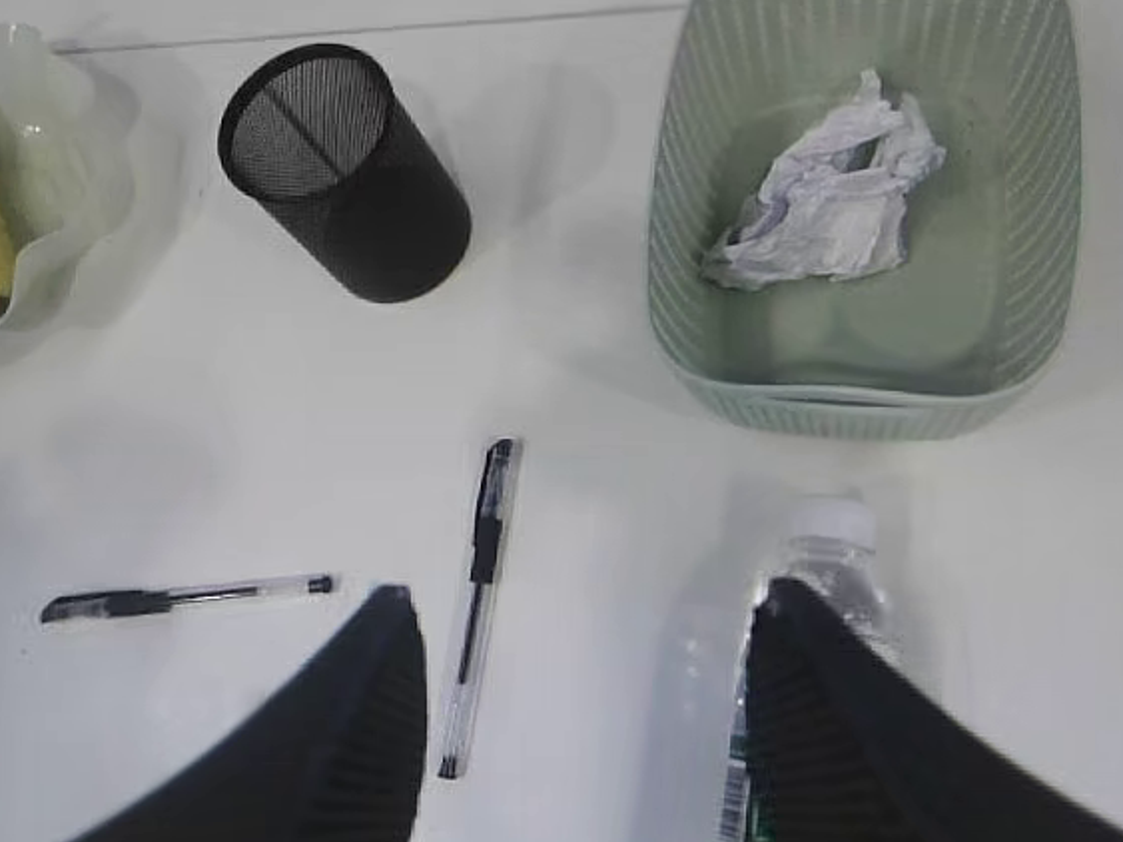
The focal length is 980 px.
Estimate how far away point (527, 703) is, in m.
0.423
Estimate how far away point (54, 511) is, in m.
0.515
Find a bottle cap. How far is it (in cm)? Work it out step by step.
Position in the image: (834, 517)
Endpoints: (794, 513), (875, 526)
Size in pixels = √((875 - 794)² + (526 - 513)²) = 82 px
True size ≈ 3.1 cm
Distance from the camera = focal length · true size / size in pixels = 980 · 3.1 / 82 = 37.0 cm
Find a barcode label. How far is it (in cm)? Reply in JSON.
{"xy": [733, 821], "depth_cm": 34.5}
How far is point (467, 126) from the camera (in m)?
0.537
